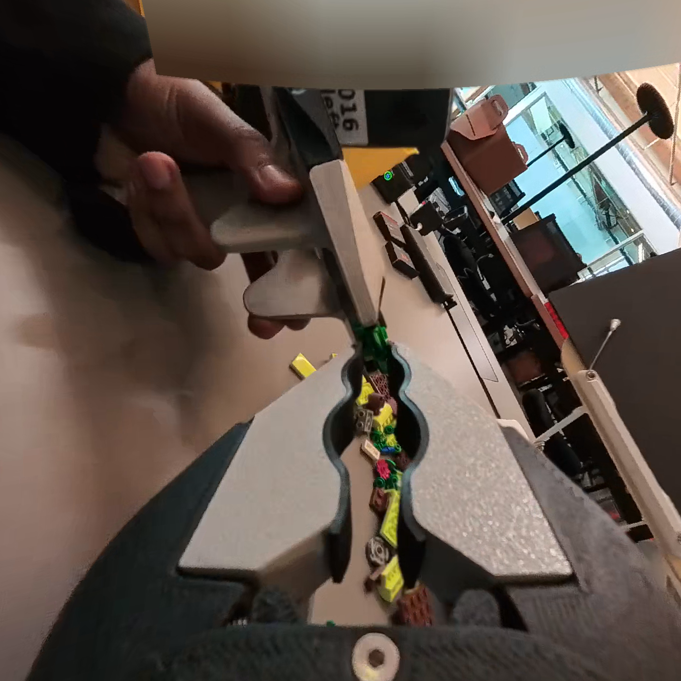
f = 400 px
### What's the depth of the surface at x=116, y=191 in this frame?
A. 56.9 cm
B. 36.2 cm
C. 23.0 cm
C

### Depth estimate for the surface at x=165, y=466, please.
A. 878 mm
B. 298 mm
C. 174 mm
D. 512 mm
C

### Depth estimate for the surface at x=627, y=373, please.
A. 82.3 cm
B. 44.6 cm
B

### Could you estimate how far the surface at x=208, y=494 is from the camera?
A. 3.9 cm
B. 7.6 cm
B

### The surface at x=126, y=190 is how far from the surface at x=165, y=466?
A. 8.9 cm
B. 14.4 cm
B

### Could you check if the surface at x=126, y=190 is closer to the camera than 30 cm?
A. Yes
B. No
A

